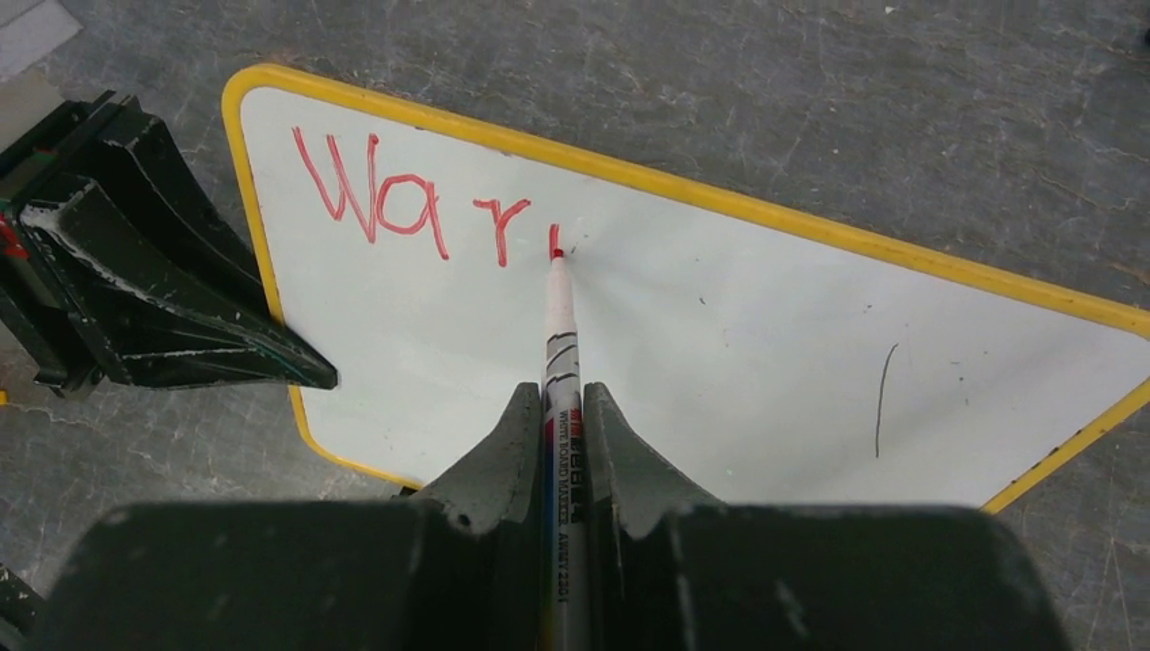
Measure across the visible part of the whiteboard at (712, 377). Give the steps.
Physical size ≈ 29.8 cm
Endpoints: (257, 251), (1048, 470)
Apparent size = √((1048 − 257)² + (470 − 251)²) = 821 px
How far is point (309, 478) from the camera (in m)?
0.335
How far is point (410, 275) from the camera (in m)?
0.214
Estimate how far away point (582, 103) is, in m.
0.354
